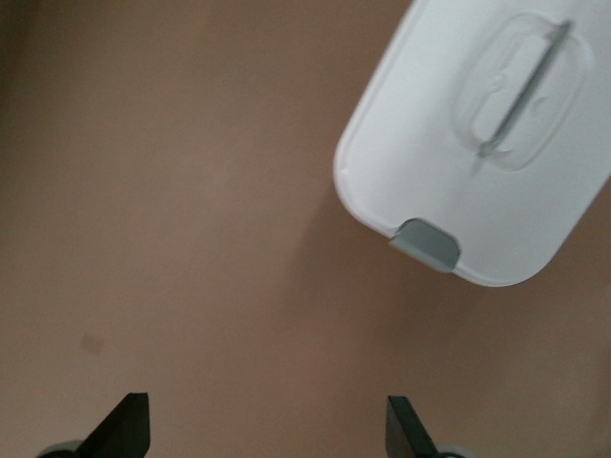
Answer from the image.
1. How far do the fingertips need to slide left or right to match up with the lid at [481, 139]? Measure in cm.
right 17.9
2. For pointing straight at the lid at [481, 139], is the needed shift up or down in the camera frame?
up
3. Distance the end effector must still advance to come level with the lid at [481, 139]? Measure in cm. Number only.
21.1
